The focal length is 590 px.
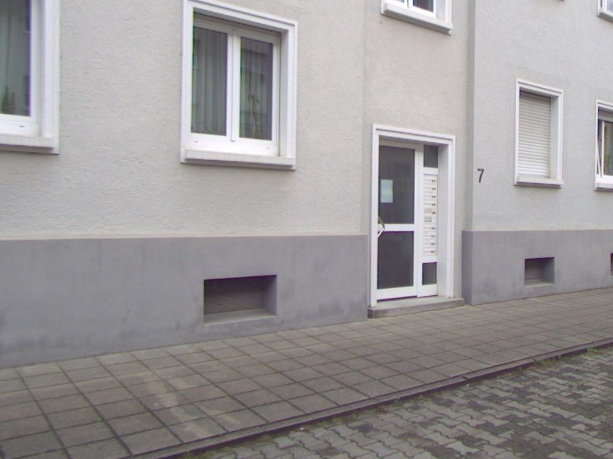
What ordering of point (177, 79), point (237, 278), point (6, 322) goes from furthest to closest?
point (237, 278), point (177, 79), point (6, 322)

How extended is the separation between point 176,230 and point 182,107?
3.84ft

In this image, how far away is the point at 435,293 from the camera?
8423 mm

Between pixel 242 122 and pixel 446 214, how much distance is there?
326cm

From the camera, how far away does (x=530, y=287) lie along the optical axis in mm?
8981

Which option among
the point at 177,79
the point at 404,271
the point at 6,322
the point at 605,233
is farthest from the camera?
the point at 605,233

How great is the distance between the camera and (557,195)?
9.47 metres

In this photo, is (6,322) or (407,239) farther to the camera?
(407,239)

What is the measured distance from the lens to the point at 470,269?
829cm

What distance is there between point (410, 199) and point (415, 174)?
38 cm

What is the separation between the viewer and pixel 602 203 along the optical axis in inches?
404

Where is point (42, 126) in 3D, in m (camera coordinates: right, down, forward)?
(-2.26, -0.87, 5.45)

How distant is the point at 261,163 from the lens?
6.48 meters

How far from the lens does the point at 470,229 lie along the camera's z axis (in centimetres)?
832

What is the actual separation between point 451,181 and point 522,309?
6.62 ft

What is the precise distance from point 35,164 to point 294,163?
254cm

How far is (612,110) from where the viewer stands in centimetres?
1068

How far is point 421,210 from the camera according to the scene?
26.8ft

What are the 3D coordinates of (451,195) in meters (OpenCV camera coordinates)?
(2.08, -0.48, 8.27)

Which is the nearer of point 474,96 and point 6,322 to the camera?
point 6,322

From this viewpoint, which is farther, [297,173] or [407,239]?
[407,239]

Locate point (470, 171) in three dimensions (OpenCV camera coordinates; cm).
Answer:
(241, -83, 841)

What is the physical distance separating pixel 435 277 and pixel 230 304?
10.9 ft
